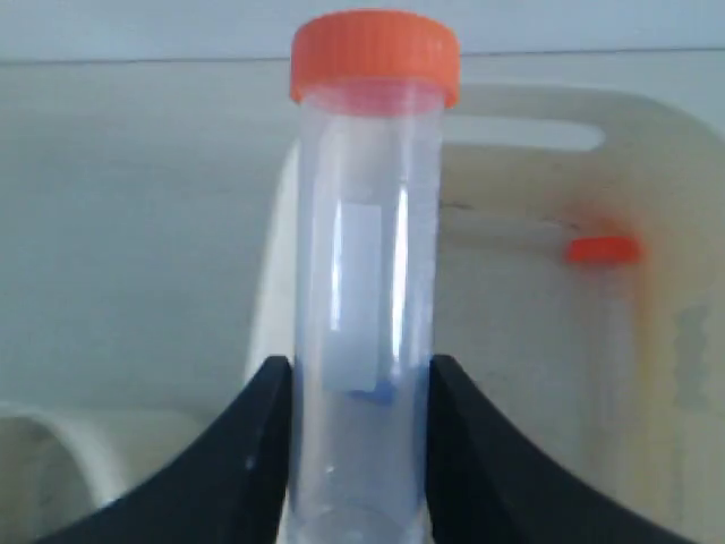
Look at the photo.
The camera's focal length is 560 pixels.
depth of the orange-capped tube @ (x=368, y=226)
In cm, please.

9.6 cm

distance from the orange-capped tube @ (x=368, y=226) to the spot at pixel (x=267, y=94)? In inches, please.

12.7 in

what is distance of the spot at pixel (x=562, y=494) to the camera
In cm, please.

6.8 cm

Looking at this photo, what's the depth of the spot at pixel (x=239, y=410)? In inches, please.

3.4 in

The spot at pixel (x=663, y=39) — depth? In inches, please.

13.5 in

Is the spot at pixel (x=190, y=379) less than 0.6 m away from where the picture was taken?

yes

